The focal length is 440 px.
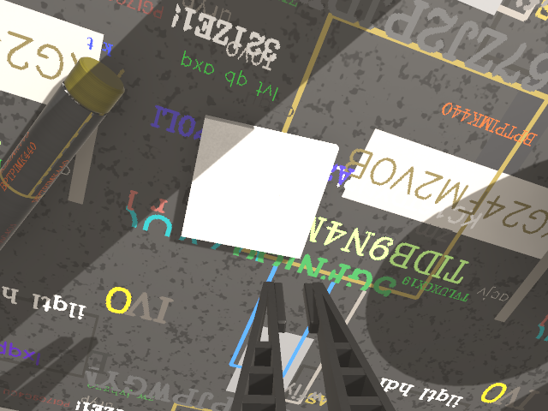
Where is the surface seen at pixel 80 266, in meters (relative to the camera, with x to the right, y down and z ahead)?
(-0.087, 0.028, 0.194)

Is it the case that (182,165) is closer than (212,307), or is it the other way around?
(182,165)

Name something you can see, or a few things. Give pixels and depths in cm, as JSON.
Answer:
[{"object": "tile", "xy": [256, 187], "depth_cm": 17.8}, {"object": "marker", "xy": [38, 159], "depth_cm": 15.1}]

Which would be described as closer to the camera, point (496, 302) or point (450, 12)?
point (450, 12)

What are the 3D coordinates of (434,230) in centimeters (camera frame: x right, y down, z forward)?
(7.0, 1.1, 19.9)

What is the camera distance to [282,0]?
0.151 m

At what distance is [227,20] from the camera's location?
0.152 meters

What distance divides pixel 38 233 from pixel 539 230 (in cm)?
21.8

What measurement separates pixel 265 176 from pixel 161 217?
4.8 cm

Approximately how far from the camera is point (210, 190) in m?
0.177

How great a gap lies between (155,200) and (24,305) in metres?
0.086

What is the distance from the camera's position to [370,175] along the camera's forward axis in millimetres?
184

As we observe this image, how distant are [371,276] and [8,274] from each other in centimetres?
16.5

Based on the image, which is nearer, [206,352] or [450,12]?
[450,12]

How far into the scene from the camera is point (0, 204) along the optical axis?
0.519ft

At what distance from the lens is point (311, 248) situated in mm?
198

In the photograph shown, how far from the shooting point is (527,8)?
15.9 centimetres

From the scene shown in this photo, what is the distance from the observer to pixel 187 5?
5.85 inches
